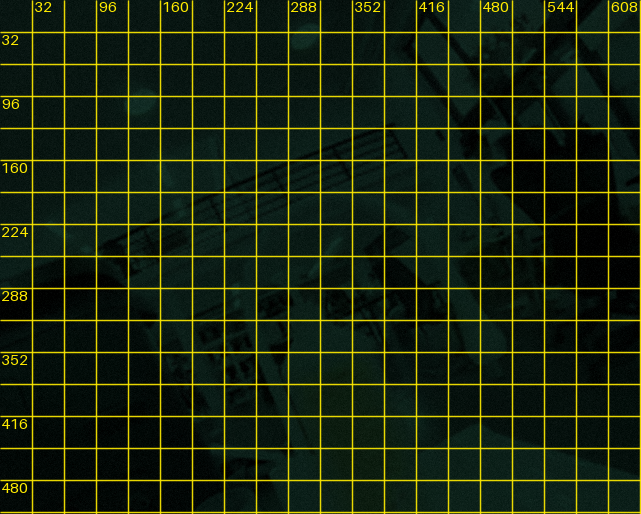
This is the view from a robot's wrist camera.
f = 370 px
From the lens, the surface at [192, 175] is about 619 centimeters away.
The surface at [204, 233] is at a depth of 595 centimeters.
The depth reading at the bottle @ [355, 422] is 35 centimeters.
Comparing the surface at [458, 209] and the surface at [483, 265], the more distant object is the surface at [458, 209].
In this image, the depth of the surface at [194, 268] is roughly 548 centimeters.
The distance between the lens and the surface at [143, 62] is 460 centimeters.
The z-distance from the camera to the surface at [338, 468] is 34 centimeters.
